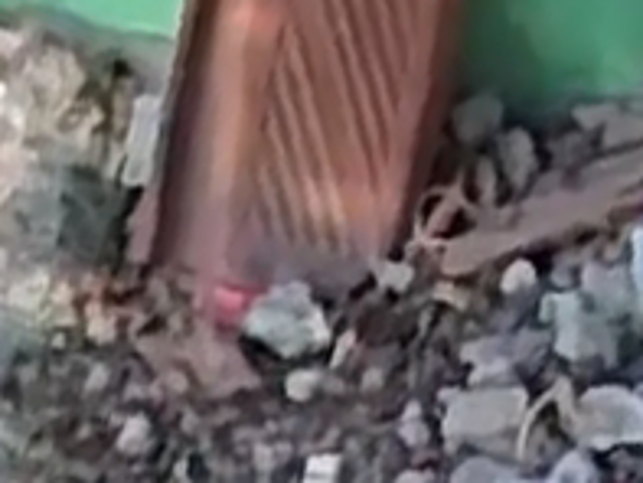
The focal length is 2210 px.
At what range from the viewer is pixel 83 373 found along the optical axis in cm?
166.9

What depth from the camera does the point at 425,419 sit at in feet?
5.20

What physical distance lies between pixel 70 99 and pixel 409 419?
1.549 ft

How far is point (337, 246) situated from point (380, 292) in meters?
0.06

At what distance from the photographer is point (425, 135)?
1.86 meters

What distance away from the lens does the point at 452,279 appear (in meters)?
1.71

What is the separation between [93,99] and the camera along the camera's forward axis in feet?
6.17

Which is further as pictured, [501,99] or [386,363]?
[501,99]

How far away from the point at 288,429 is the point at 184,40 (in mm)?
340

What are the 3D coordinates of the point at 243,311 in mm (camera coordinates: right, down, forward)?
(-61, 55, 1737)

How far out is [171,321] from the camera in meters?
1.72

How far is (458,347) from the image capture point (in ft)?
5.37

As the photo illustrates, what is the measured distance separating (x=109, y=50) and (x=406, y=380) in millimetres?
459

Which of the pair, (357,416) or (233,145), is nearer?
(357,416)

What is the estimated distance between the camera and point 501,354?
1.62 metres

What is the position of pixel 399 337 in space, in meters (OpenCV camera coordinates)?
(0.059, 0.072, 1.655)

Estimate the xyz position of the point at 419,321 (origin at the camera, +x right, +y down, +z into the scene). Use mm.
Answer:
(74, 60, 1661)

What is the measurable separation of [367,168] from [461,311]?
0.582ft

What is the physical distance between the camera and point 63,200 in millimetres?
1792

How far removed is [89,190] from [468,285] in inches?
12.87
